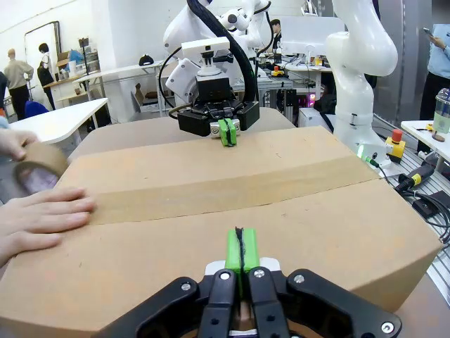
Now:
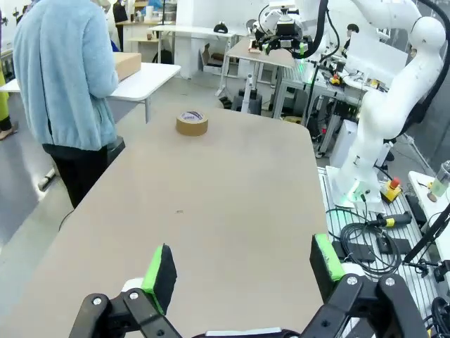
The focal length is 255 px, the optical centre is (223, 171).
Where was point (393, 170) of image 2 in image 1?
hidden
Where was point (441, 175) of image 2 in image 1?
[441, 108]
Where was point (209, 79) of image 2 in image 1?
[148, 116]
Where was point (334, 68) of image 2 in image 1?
[272, 62]
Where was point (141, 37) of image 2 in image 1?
[70, 94]
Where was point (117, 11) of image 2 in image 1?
[41, 75]
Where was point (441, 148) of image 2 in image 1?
[402, 106]
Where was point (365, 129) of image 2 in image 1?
[348, 77]
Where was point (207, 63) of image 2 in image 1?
[142, 103]
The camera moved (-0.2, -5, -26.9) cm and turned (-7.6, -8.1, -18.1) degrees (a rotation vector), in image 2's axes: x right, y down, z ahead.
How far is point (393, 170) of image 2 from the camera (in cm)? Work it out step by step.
In image 1: hidden, so can't triangulate
Depth by eye: about 259.7 cm
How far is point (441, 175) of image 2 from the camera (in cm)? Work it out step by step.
In image 1: (441, 108)
Lens distortion: too large to triangulate
Depth by eye: about 77.8 cm
